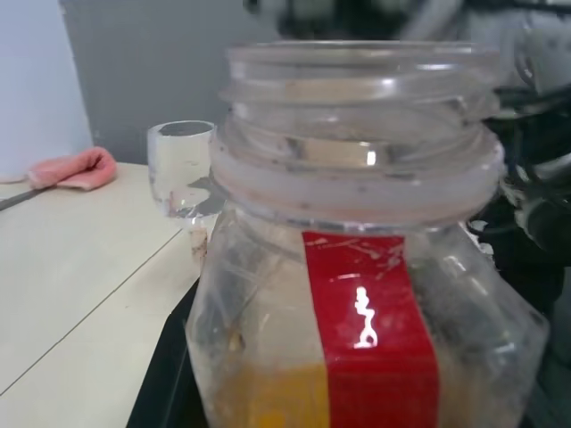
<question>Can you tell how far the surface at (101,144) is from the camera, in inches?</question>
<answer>34.3 inches</answer>
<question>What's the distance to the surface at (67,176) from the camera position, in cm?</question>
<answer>65.0 centimeters</answer>
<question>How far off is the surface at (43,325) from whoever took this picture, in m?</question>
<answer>0.334 meters</answer>
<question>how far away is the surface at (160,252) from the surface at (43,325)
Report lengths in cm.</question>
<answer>14.7 centimeters</answer>
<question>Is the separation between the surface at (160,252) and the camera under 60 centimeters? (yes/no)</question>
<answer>yes</answer>
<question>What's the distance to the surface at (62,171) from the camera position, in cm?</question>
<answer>64.6 centimeters</answer>
